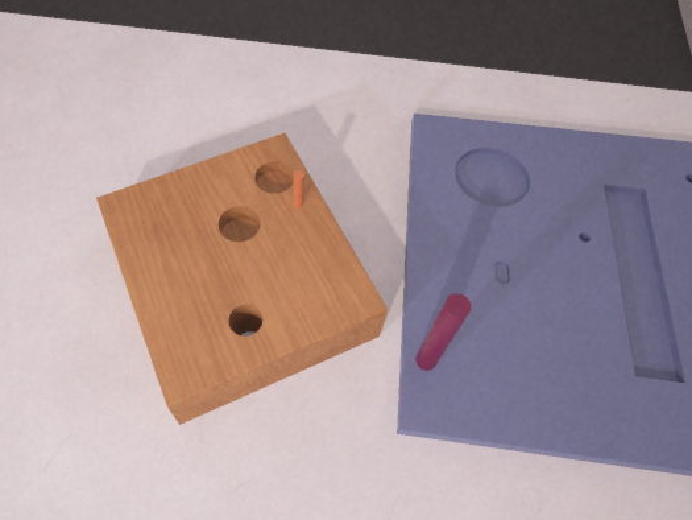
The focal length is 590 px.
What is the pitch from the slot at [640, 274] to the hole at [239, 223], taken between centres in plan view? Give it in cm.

23

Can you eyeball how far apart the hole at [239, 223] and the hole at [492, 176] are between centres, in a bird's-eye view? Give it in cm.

16

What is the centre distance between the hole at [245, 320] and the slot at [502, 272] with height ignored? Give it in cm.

15

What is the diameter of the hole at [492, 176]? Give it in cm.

5

